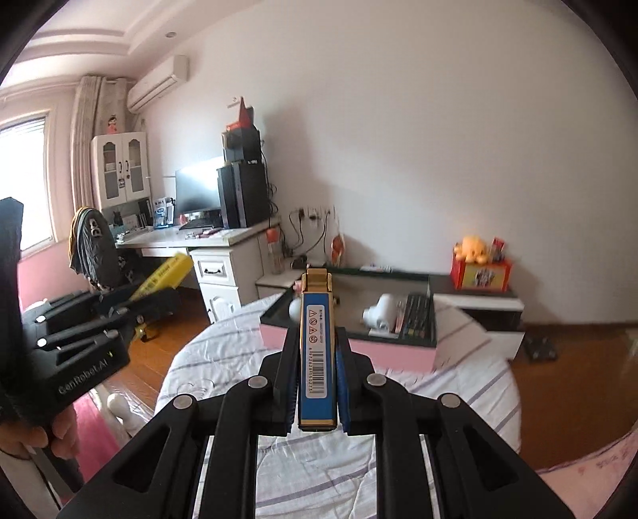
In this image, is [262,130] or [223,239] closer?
[223,239]

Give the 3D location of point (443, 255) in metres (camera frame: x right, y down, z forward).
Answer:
(0.765, -0.105, 1.313)

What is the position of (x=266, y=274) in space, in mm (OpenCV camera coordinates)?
(-279, 6, 1441)

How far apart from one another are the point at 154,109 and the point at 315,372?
2.717 m

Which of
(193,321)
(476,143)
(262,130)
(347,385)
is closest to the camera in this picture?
(347,385)

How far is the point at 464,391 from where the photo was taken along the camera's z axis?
0.856ft

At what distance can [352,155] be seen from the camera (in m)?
1.290

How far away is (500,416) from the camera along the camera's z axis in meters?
0.204

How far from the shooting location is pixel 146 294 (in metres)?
0.138

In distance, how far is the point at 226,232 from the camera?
126.4 centimetres

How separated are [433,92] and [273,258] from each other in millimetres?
1353

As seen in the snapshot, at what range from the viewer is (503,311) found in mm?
969

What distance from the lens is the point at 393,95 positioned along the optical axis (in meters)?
1.069

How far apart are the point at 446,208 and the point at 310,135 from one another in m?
0.907

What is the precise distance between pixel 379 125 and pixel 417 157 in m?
0.280

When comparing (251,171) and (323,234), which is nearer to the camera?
(251,171)

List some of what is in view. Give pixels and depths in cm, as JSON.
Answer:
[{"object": "striped white quilt", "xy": [458, 383], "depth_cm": 27.6}, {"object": "remote control", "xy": [416, 315], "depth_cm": 37.7}, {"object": "orange plush toy", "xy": [474, 249], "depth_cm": 105.8}, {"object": "white toy", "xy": [379, 313], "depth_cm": 39.4}]

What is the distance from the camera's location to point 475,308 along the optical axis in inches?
38.90
